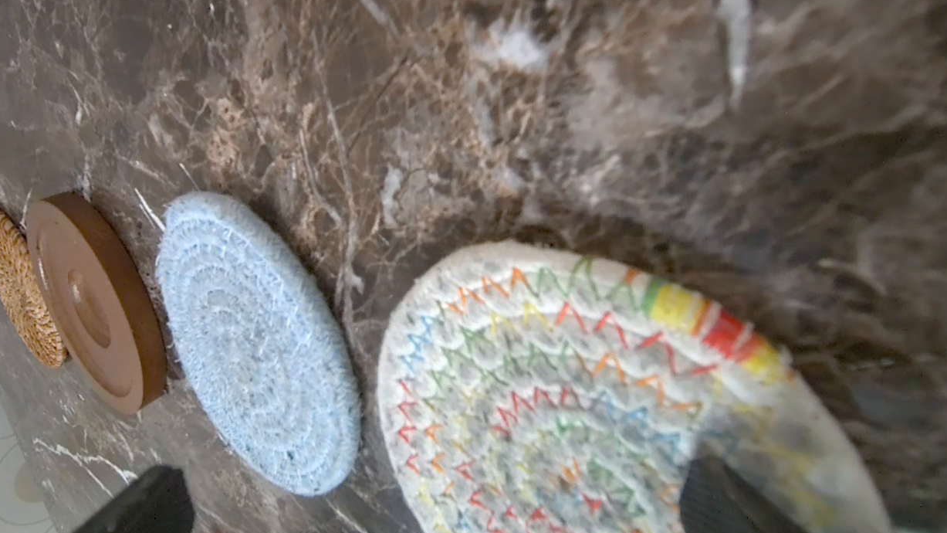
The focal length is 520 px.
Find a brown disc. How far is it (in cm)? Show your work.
Location: (86, 270)
Opposite edges: (49, 197), (145, 403)
Apparent size = sqrt((145 - 49)**2 + (403 - 197)**2) = 227 px
True size ~ 9.9 cm
Depth = focal length * true size / apparent size = 520 * 9.9 / 227 = 22.7 cm
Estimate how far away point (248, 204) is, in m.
0.17
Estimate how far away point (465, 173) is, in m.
0.11
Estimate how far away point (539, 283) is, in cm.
9.9
